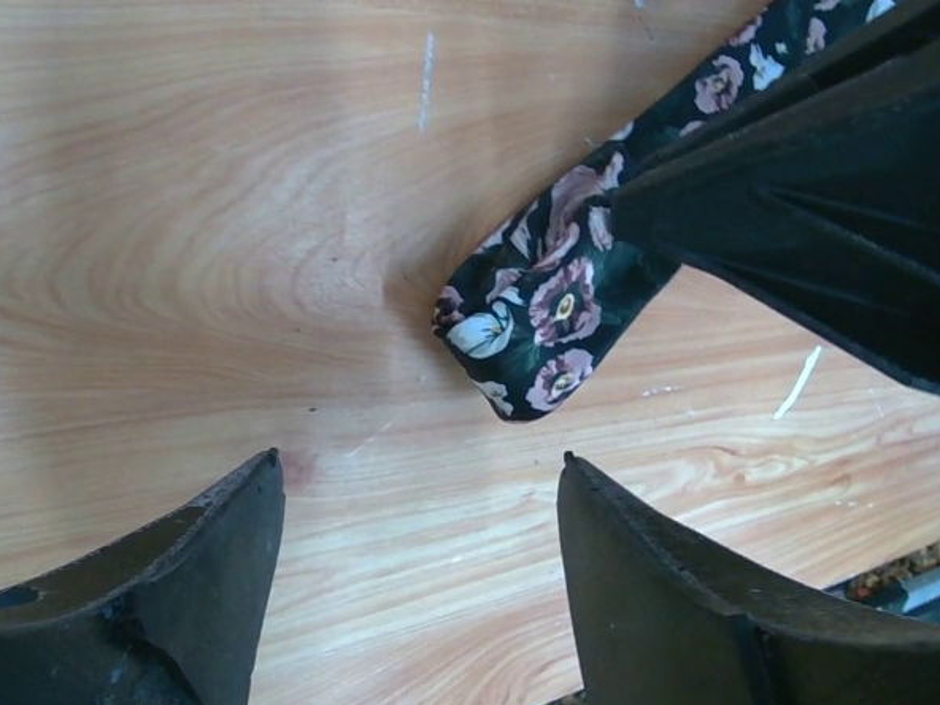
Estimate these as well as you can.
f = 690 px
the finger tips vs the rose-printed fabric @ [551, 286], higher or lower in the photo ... lower
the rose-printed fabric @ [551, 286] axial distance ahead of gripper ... 4.4 centimetres
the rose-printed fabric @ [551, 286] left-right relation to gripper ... right
